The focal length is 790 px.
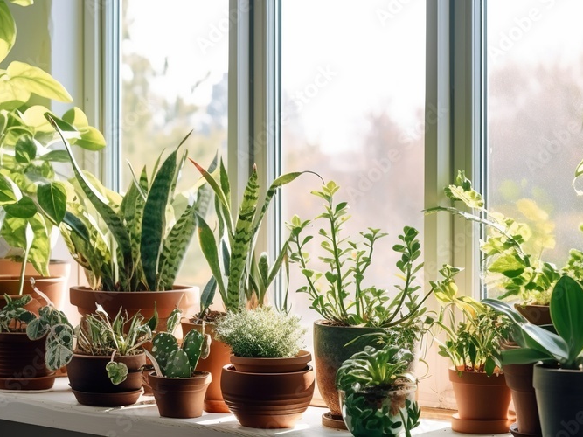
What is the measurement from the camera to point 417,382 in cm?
145

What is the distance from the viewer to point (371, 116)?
1843mm

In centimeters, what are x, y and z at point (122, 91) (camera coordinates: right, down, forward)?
(-49, -37, 231)

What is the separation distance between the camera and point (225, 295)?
5.82 ft

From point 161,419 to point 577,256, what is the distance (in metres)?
0.89

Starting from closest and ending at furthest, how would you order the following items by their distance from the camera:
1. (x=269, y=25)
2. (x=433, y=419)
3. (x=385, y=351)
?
(x=385, y=351) < (x=433, y=419) < (x=269, y=25)

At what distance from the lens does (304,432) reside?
1.53 meters

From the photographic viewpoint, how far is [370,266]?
187cm

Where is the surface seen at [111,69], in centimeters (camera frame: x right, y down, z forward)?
(-52, -43, 233)

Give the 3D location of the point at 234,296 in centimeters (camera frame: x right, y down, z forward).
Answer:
(-12, 17, 174)

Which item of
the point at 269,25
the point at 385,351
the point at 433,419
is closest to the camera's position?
the point at 385,351

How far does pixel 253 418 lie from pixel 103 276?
566mm

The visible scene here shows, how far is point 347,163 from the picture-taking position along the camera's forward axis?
1892 millimetres

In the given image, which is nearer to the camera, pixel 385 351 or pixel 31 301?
pixel 385 351

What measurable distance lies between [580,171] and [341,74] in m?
0.67

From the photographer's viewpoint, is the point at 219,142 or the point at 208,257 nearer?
the point at 208,257

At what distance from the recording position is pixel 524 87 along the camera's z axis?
5.45ft

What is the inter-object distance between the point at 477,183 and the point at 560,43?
340mm

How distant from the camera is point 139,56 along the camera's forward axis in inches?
89.2

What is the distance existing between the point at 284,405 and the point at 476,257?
0.53 meters

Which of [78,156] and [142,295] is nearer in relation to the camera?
[142,295]

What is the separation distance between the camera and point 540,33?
5.37ft

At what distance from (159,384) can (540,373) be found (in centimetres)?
78
